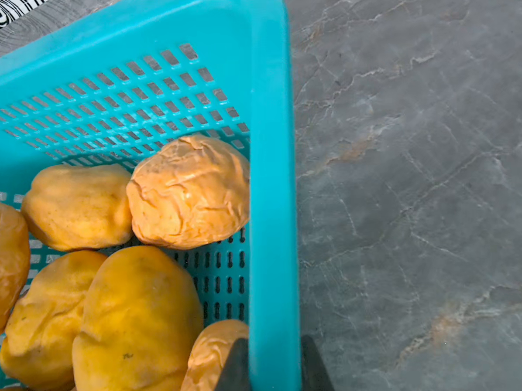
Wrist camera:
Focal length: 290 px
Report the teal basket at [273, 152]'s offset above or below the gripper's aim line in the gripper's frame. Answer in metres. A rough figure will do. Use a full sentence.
The gripper's vertical error to the teal basket at [273, 152], expressed in its own frame, is 0.06 m up.
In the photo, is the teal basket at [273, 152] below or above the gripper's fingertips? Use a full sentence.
In the photo, the teal basket at [273, 152] is above the gripper's fingertips.
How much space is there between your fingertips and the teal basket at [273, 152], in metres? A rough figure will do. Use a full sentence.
The teal basket at [273, 152] is located 0.06 m from the end effector's fingertips.
